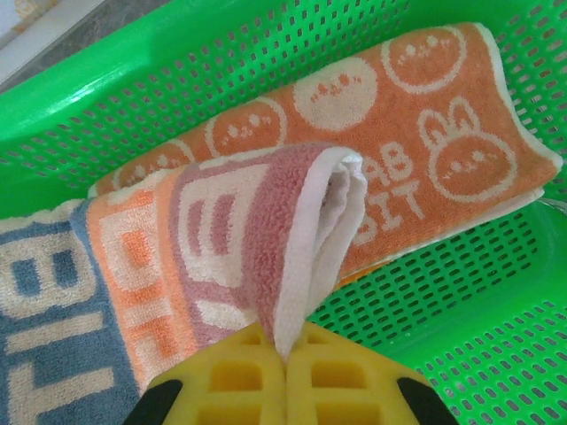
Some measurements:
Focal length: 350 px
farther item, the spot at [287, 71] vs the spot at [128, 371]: The spot at [287, 71]
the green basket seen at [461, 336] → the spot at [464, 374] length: 1.2 in
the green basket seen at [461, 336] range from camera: 9.0 in
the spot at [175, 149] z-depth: 8.0 in
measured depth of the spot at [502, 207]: 8.0 in
